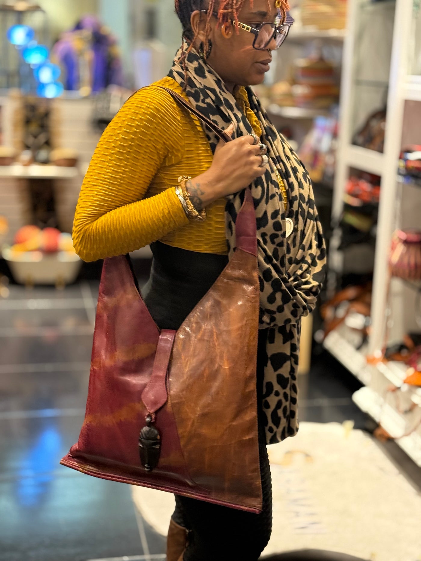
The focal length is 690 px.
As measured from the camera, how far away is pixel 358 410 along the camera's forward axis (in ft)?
10.1

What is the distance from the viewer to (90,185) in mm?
1120

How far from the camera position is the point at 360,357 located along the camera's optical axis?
3162 millimetres

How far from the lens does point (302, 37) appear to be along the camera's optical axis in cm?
404

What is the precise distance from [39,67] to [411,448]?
409 centimetres

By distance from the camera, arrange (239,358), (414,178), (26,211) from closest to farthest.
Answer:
1. (239,358)
2. (414,178)
3. (26,211)

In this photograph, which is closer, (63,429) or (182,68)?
(182,68)

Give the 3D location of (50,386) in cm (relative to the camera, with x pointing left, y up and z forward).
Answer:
(76, -50, 328)

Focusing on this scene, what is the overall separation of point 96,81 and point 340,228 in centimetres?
298

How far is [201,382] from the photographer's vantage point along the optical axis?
112cm

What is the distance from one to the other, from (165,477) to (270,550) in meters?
1.01

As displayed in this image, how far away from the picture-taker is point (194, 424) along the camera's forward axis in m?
1.12

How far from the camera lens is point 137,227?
3.66ft

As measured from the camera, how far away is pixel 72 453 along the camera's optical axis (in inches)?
47.7

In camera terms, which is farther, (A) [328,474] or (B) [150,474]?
(A) [328,474]

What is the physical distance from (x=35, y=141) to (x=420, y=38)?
3417mm

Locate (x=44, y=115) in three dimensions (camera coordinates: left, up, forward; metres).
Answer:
(1.25, 1.25, 5.21)

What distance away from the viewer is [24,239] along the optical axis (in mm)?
5027

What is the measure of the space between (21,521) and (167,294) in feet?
4.23

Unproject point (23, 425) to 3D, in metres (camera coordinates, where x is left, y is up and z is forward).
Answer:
(0.78, -0.60, 2.88)

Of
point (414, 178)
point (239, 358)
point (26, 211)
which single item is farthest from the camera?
point (26, 211)

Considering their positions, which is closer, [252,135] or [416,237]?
[252,135]

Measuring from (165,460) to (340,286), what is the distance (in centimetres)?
246
